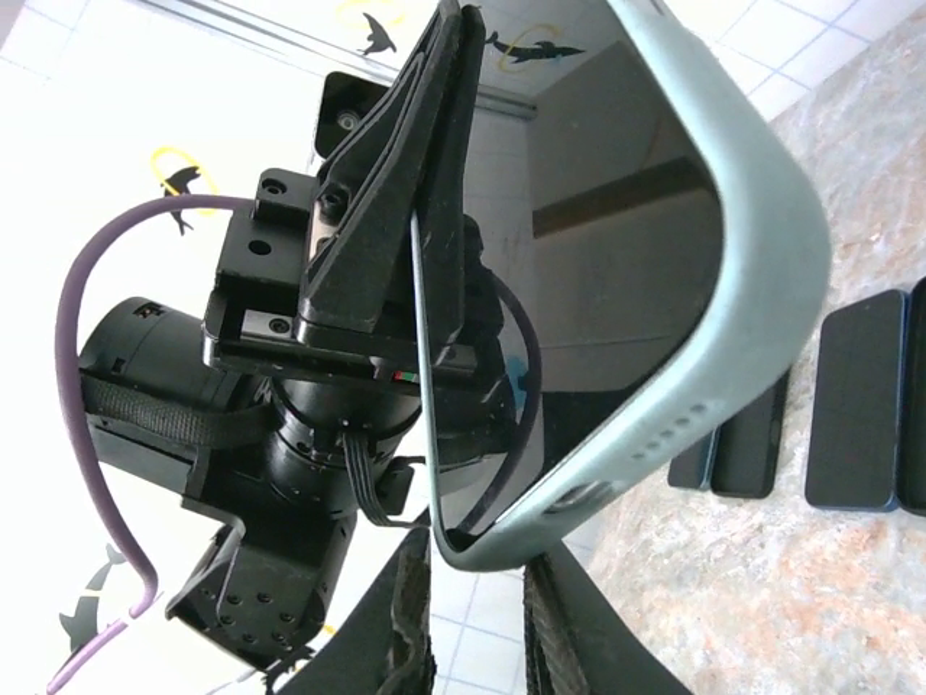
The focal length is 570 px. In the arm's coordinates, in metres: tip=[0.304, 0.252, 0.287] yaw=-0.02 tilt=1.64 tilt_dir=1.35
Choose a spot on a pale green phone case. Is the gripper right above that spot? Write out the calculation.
Pale green phone case: pixel (760, 246)
Going straight down, the gripper lands at: (480, 555)
Error right in the picture ≈ 0.058 m
Error up in the picture ≈ -0.040 m, ignoring height (the point only appears above the landing spot because of the viewpoint)
Picture right, in the arm's axes = (cos(yaw), sin(yaw)) = (cos(-0.02), sin(-0.02)) = (1.000, -0.020)
Picture up, in the arm's axes = (-sin(yaw), cos(yaw)) = (0.020, 1.000)
Move = error right * picture right + error up * picture up = 0.058 * (1.000, -0.020) + (-0.040) * (0.020, 1.000) = (0.057, -0.041) m
Goal = tip + move = (0.304, 0.252) + (0.057, -0.041) = (0.361, 0.211) m
Distance to move = sqrt(0.057^2 + (-0.041)^2) = 0.070 m
Lined up (within 0.02 m)? 0.070 >= 0.02, so no
